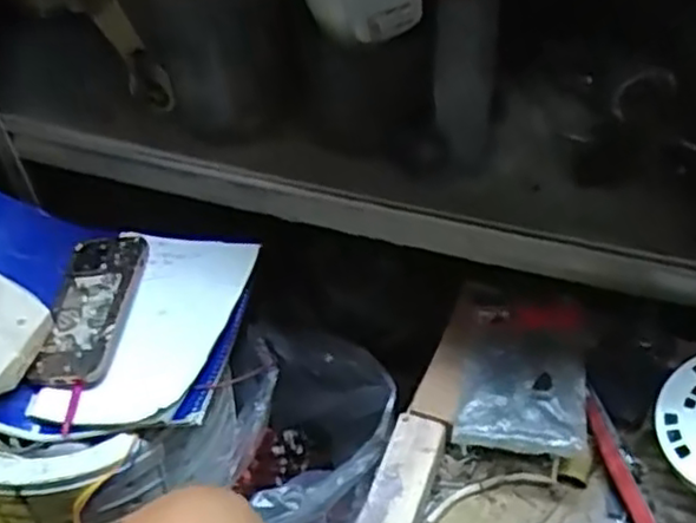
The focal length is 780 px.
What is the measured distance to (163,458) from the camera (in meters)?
0.684

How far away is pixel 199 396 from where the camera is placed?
0.661m

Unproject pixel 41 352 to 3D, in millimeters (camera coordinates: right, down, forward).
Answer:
(-273, 80, 708)

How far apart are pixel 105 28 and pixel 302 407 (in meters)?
0.454

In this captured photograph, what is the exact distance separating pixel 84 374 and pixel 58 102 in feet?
1.318

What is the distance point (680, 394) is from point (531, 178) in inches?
9.51

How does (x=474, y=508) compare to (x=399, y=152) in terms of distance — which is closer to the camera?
(x=474, y=508)

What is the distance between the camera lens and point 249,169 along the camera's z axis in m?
0.795

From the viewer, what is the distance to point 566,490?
24.66 inches

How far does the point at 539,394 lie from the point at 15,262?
504 millimetres

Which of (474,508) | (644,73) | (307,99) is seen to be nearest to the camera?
(474,508)

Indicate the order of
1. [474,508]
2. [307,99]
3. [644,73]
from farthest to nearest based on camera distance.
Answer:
[307,99]
[644,73]
[474,508]

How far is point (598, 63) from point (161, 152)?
1.540 feet

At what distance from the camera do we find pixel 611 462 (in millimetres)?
612

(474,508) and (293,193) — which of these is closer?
(474,508)

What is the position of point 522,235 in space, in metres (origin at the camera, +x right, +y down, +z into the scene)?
(0.160, -0.024, 0.714)

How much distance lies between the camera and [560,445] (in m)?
0.595

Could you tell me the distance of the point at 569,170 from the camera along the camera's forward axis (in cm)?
73.5

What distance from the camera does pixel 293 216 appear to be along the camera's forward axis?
2.645ft

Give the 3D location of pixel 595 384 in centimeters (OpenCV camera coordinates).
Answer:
(20.1, 9.9, 63.9)

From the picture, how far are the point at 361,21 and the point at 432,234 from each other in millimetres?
209

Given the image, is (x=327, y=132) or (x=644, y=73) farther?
(x=327, y=132)

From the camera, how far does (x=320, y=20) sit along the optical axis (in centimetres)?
69.8
